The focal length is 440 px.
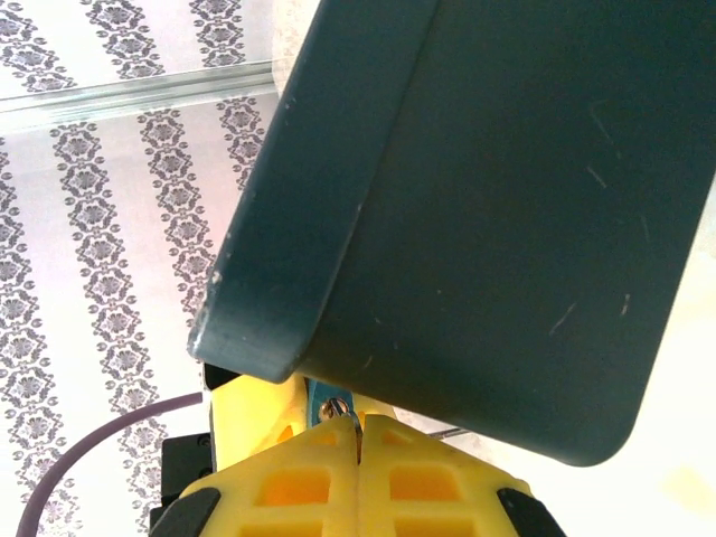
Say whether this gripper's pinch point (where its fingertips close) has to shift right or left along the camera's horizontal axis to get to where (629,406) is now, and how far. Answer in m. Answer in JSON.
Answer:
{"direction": "right", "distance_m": 0.045}

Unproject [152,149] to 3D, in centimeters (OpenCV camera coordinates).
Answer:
(-34.6, -20.9, 73.6)

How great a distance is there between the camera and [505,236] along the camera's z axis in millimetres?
67

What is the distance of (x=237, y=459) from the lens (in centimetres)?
11.7

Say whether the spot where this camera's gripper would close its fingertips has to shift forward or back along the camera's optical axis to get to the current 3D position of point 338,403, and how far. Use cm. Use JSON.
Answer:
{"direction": "forward", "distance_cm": 2.3}

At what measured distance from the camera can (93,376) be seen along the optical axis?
26.02 inches

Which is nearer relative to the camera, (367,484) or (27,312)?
(367,484)

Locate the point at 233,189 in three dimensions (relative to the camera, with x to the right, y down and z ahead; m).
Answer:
(-0.214, -0.143, 0.752)

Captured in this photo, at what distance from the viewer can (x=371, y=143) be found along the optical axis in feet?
0.202

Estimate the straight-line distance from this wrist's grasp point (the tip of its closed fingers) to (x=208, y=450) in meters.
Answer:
0.107

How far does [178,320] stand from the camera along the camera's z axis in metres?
0.698

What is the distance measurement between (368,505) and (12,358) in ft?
2.568

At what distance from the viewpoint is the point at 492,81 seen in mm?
66

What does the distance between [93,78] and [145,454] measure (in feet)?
1.932

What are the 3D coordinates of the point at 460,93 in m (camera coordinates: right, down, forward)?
(0.015, -0.026, 0.065)

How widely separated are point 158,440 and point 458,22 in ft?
2.418

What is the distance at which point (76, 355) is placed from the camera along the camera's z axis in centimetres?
66.1

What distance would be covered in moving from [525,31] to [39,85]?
0.830 metres

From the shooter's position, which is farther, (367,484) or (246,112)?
(246,112)

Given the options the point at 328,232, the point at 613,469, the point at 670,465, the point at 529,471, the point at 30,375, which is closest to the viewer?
the point at 328,232

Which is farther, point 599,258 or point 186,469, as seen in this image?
point 186,469

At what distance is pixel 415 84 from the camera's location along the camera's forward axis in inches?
2.48

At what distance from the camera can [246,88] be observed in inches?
30.47

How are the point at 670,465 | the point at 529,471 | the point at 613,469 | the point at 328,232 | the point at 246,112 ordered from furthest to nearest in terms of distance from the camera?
the point at 246,112 → the point at 529,471 → the point at 613,469 → the point at 670,465 → the point at 328,232

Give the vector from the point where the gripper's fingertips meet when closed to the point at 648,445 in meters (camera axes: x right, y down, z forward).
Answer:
(0.107, 0.029, 0.068)
